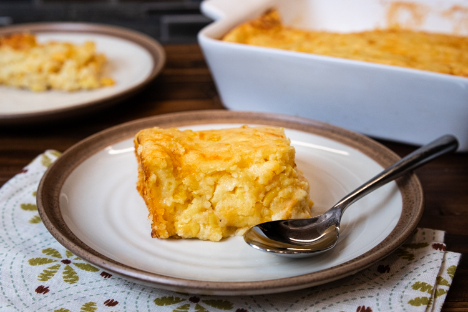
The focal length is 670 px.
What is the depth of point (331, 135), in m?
0.444
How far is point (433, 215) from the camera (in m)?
0.401
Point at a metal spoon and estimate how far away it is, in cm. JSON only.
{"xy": [330, 221], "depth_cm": 36.4}
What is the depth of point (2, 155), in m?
0.472
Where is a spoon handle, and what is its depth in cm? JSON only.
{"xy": [402, 168], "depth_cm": 38.8}
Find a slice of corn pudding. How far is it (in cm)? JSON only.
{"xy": [218, 180], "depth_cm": 36.7}
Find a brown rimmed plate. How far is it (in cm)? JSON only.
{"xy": [230, 263], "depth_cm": 34.4}
